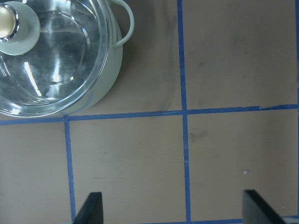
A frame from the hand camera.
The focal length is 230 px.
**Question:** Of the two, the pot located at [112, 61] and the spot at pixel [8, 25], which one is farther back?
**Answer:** the pot located at [112, 61]

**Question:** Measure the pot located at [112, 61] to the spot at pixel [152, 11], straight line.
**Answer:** approx. 0.16 metres

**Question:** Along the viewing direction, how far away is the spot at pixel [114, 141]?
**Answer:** approx. 0.48 metres

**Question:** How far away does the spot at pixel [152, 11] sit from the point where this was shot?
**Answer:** approx. 0.45 metres

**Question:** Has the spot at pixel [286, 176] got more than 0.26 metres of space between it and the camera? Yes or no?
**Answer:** yes

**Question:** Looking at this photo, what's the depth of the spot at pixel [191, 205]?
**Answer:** approx. 0.48 metres

